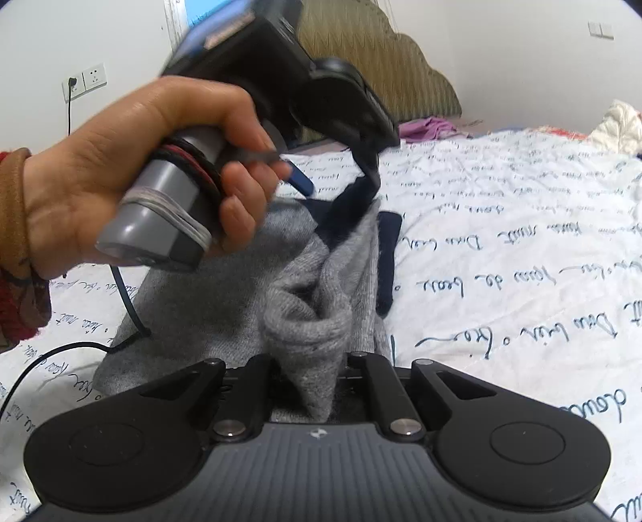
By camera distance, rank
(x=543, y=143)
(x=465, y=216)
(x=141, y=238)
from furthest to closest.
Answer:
(x=543, y=143)
(x=465, y=216)
(x=141, y=238)

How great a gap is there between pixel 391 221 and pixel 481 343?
0.155 meters

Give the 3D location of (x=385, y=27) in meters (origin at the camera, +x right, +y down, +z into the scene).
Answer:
(0.363, -1.313, 1.212)

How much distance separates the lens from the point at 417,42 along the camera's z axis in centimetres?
139.5

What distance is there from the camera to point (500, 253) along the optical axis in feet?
0.778

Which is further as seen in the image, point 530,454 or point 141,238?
point 141,238

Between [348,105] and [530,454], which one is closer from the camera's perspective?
[530,454]

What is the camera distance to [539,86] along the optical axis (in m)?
1.219

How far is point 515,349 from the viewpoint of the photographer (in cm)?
15.2

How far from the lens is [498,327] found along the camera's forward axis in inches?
6.69

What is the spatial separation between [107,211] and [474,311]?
223 millimetres

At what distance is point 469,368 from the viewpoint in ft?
0.494

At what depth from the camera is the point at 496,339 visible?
6.40 inches

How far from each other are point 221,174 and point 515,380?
0.189m

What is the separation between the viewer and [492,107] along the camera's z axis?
157.2 cm

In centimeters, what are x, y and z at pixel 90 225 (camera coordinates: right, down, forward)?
(-9.7, -1.8, 9.9)

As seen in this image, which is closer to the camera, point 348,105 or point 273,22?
point 273,22

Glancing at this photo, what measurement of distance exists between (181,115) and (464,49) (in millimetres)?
2268

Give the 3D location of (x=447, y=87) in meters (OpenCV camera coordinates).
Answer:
(0.879, -1.228, 1.634)

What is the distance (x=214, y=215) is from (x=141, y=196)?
39mm

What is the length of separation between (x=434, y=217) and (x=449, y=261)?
0.082 m

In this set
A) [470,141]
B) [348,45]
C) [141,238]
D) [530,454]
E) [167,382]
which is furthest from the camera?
[348,45]

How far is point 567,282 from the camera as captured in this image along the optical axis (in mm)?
181
